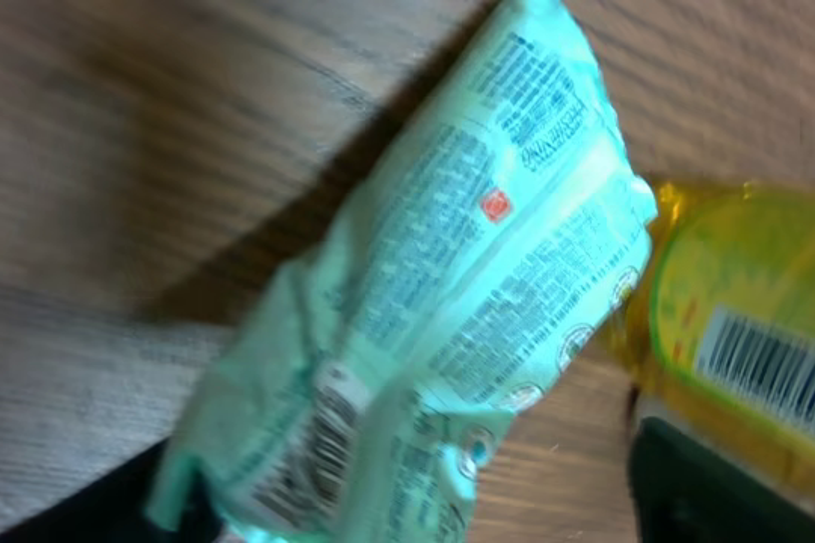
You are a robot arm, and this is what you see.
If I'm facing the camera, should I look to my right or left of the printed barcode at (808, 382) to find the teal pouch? right
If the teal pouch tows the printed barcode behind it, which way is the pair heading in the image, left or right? left
